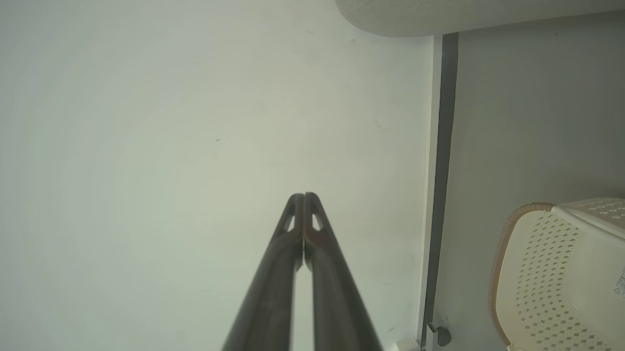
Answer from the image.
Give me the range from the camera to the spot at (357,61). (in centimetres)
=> 52.2 centimetres
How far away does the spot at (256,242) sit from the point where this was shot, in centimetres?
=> 65.0 centimetres
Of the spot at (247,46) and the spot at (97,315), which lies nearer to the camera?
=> the spot at (247,46)
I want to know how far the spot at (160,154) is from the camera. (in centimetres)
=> 52.3 centimetres
